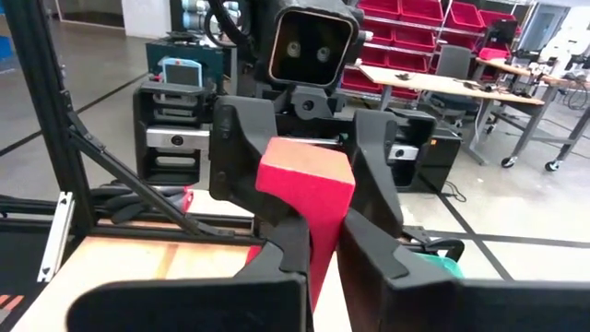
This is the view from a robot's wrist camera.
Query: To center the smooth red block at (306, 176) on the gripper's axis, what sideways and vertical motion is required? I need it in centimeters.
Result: 1 centimeter left / 2 centimeters up.
